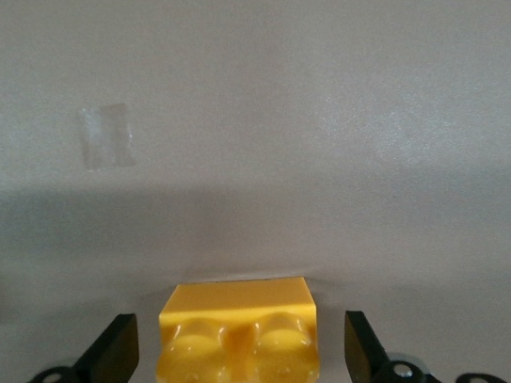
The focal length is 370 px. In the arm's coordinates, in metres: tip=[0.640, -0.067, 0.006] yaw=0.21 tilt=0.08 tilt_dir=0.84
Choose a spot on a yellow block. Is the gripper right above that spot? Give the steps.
Yellow block: at (240, 341)
Where the gripper would land: (242, 320)
Gap right in the image: about -0.001 m
Gap up in the image: about 0.000 m
Image right, in the arm's axes = (cos(yaw), sin(yaw)) = (cos(0.21), sin(0.21)) = (0.978, 0.208)
Image up, in the arm's axes = (-sin(yaw), cos(yaw)) = (-0.208, 0.978)
Move = gap right * image right + gap up * image up = -0.001 * (0.978, 0.208) + 0.000 * (-0.208, 0.978) = (-0.001, 0.000) m
New position = tip + move = (0.640, -0.067) + (-0.001, 0.000) = (0.639, -0.067) m
Length of the move = sqrt((-0.001)^2 + 0.000^2) = 0.001 m
Lined up (within 0.02 m)? 0.001 < 0.02, so yes
